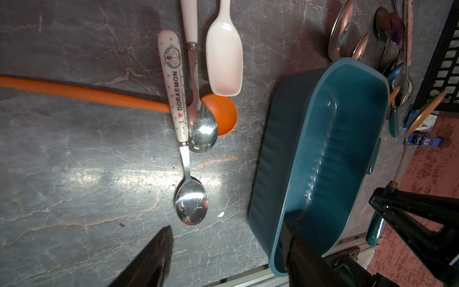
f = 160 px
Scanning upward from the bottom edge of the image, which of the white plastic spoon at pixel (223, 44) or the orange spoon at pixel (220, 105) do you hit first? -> the orange spoon
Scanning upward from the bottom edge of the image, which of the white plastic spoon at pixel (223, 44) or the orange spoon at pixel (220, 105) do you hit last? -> the white plastic spoon
